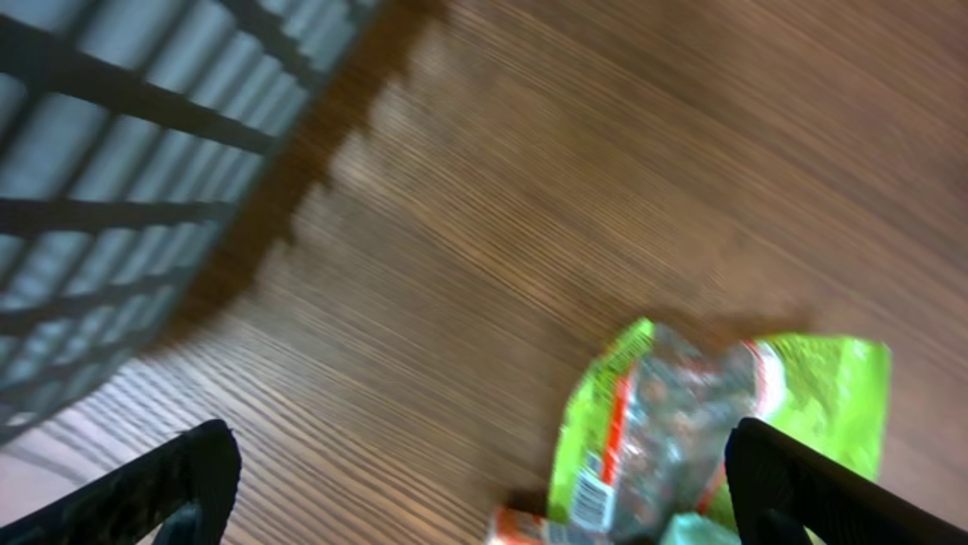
Measured along the approach axis, the fingertips are short of the pale green packet located at (828, 398) by 13.5 cm.
The lateral correction needed for the pale green packet located at (828, 398) is to the right.
